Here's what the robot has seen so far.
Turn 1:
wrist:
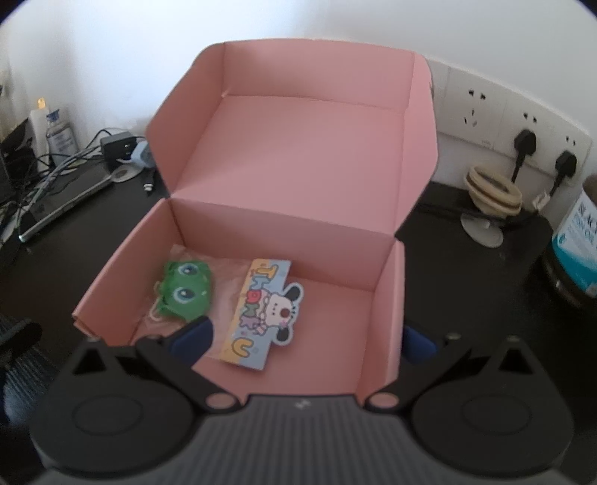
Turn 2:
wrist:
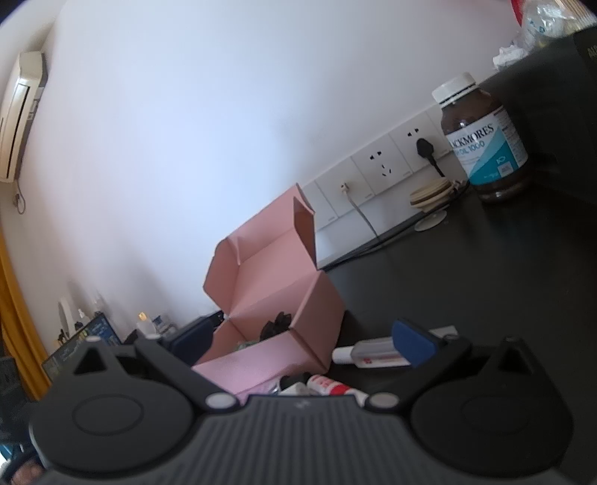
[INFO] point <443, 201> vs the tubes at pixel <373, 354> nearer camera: The tubes at pixel <373, 354>
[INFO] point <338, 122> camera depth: 0.483 m
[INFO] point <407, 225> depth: 0.439 m
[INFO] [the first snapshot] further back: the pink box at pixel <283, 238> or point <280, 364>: The pink box at pixel <283, 238>
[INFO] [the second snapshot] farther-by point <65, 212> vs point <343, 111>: 0.378 m
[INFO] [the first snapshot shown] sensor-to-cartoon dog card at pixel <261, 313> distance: 0.184 m
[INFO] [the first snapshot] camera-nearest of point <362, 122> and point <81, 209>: Point <362, 122>
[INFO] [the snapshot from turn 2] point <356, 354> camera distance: 0.209 m
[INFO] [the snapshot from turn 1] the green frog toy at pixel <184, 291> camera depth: 0.184 m
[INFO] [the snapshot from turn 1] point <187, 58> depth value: 0.305 m
